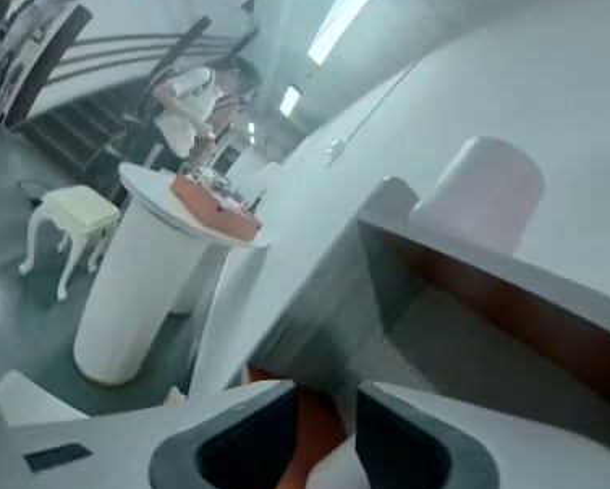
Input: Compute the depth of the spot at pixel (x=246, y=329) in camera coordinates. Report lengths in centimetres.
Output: 83.0 cm
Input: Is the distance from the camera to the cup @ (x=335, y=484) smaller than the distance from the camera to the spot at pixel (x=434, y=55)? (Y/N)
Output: Y
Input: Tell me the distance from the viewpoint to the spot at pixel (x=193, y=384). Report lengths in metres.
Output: 0.999 m
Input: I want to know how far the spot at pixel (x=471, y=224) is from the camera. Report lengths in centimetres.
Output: 14.5 cm
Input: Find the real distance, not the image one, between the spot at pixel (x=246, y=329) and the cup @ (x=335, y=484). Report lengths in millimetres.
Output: 752 mm
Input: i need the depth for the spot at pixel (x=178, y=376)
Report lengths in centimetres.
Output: 106.2 cm
